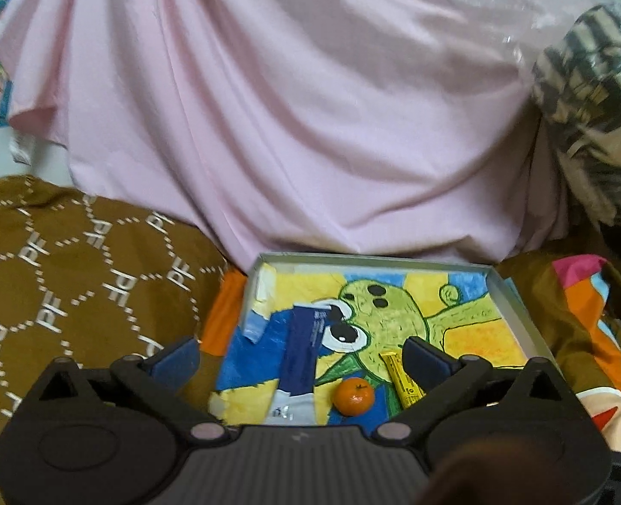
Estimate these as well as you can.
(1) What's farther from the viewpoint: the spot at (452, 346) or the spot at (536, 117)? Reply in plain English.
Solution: Between the spot at (452, 346) and the spot at (536, 117), the more distant from the lens is the spot at (536, 117).
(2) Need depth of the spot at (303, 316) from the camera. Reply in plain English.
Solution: The range from the camera to the spot at (303, 316) is 0.361m.
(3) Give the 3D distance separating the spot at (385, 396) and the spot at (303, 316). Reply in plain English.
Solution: As the crow flies, the spot at (385, 396) to the spot at (303, 316) is 0.132m.
